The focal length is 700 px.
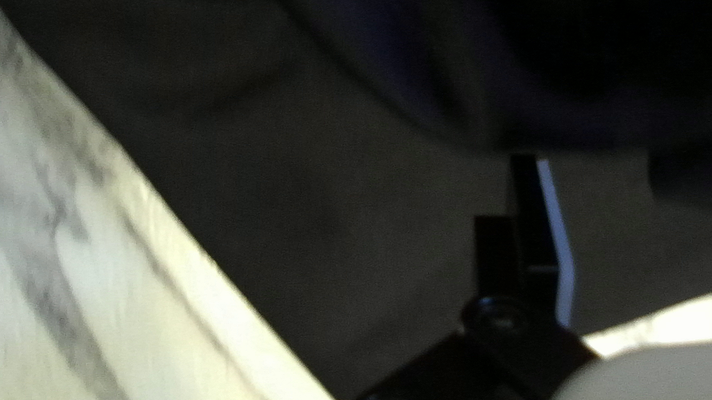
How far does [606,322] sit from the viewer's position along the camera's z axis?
207 millimetres

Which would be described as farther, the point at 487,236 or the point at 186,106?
the point at 186,106

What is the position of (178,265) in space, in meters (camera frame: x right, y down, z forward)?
(-0.054, 0.020, 0.227)

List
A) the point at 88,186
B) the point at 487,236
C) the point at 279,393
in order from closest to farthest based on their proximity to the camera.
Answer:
the point at 487,236, the point at 88,186, the point at 279,393

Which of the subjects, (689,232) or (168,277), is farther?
(168,277)

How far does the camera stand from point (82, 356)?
25.1 centimetres

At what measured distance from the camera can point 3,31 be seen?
0.651 feet

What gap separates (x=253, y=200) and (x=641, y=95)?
10.9cm

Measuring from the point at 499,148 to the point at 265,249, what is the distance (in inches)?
3.05

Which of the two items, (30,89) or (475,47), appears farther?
(30,89)

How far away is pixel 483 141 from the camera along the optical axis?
174 millimetres

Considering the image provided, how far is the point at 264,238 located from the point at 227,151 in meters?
0.029

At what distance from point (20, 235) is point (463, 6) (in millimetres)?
153

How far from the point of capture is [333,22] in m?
0.166

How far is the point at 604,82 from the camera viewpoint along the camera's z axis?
168mm

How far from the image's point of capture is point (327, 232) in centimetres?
20.6

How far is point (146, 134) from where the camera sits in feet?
0.649

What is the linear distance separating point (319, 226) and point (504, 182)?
55 mm

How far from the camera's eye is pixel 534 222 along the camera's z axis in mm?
115

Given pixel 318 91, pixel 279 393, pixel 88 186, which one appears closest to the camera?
pixel 318 91

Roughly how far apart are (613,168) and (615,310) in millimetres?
46

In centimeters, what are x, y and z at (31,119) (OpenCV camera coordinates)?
(-9.0, -2.3, 21.0)

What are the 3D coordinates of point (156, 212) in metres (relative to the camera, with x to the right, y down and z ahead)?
(-0.058, 0.004, 0.218)
